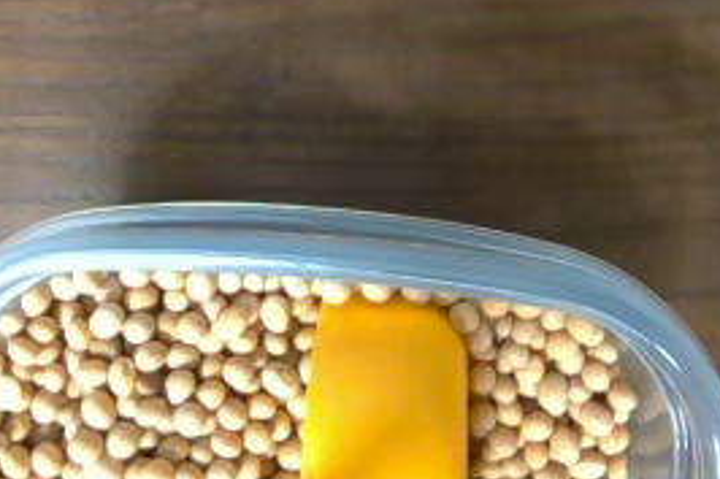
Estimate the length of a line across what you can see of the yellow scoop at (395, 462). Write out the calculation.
True span ≈ 3.2 cm
Edge pixels: (303, 451), (464, 471)
Span in the image = √((464 − 303)² + (471 − 451)²) = 162 px
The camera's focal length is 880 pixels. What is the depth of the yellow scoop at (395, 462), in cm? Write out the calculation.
Depth = focal length × true span / span in the image = 880 × 3.2 / 162 = 17.4 cm
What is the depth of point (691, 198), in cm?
22.2
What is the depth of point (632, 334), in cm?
15.6
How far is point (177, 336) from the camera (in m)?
0.177
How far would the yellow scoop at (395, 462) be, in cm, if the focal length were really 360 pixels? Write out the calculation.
Depth = focal length × true span / span in the image = 360 × 3.2 / 162 = 7.1 cm
